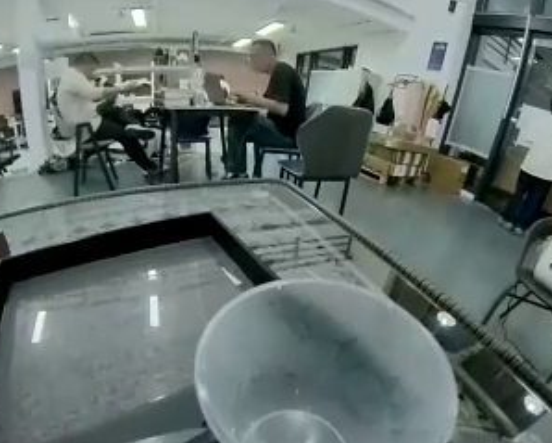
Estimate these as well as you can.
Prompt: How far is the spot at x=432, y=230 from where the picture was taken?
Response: Its depth is about 2.265 metres.

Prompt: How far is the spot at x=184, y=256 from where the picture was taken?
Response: Its depth is about 0.270 metres.

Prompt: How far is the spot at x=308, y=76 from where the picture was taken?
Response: Its depth is about 5.663 metres.

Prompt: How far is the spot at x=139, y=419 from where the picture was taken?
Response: Its depth is about 0.104 metres.

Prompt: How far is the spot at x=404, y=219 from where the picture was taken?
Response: Its depth is about 2.408 metres.

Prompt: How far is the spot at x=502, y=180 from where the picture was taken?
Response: Its depth is about 3.200 metres.

